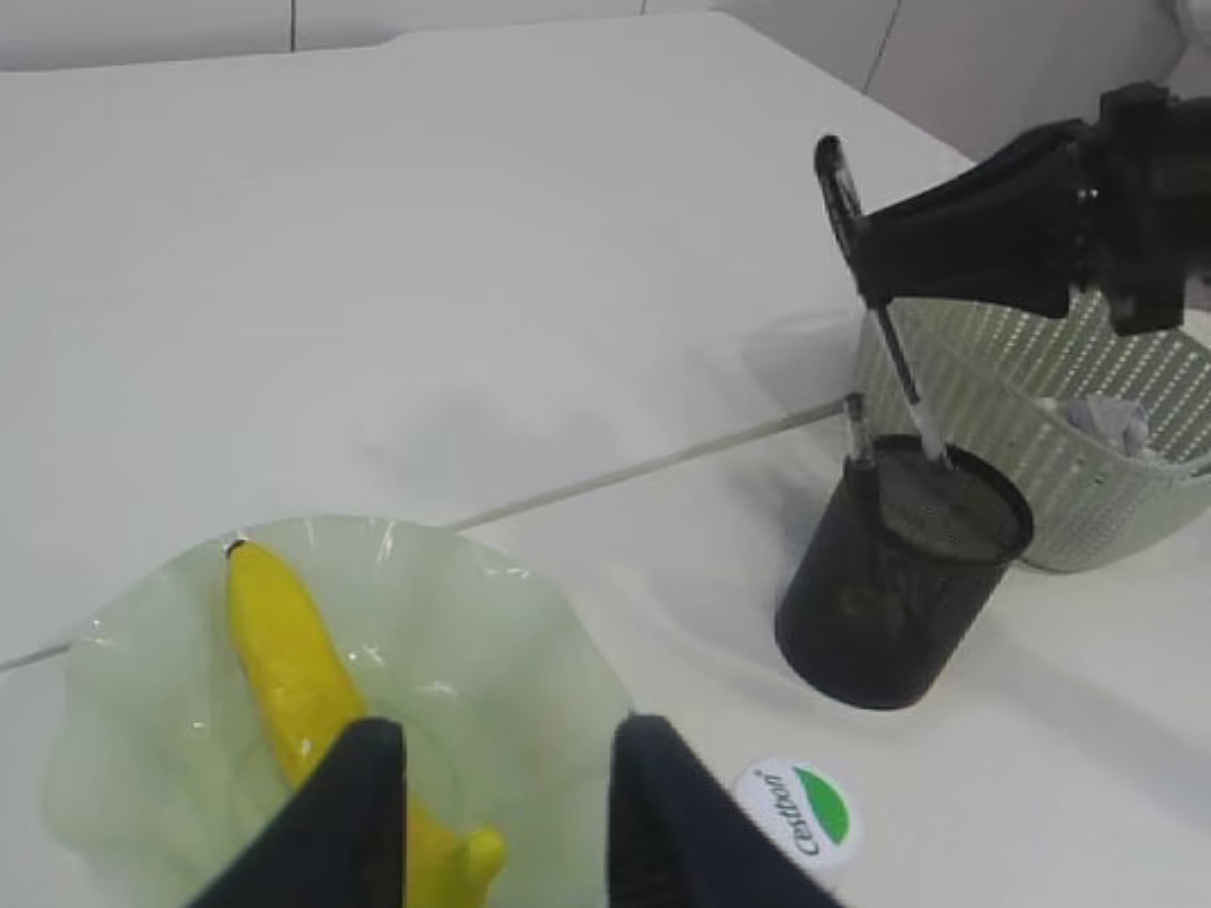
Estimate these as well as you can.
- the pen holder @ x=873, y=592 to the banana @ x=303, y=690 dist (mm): 249
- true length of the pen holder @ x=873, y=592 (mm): 130
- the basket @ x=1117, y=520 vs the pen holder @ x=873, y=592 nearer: pen holder
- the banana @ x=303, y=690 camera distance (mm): 439
